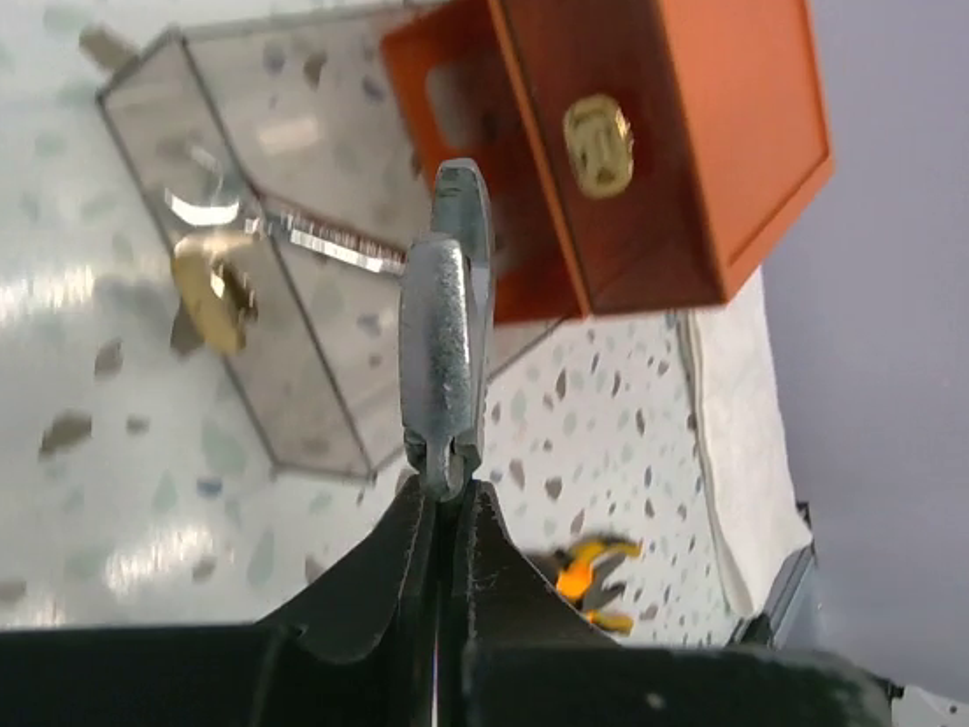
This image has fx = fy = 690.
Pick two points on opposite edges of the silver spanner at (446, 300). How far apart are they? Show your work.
Physical size ~ 6.0 cm
Opposite edges: (432, 499), (457, 161)
Size in the image = sqrt((457 - 432)**2 + (499 - 161)**2) = 339 px
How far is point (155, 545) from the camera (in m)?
0.25
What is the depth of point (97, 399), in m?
0.24
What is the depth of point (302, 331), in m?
0.23
